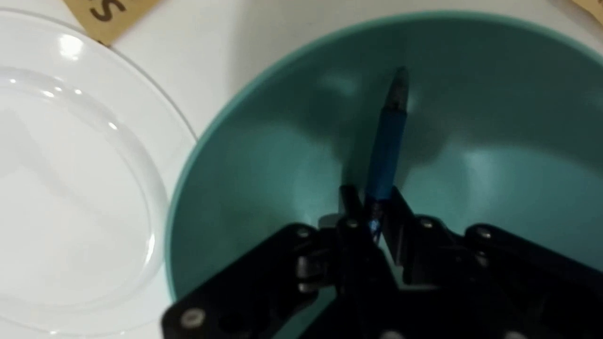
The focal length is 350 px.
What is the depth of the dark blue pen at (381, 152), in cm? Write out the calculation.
Physical size ~ 1.1 cm
Endpoints: (371, 151), (398, 156)
Size in the image = sqrt((398 - 371)**2 + (156 - 151)**2) = 27 px
Distance from the camera = focal length * physical size / size in the image = 350 * 1.1 / 27 = 14.3 cm
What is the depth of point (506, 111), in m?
0.13
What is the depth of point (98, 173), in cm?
17.2
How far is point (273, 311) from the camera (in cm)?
10.4
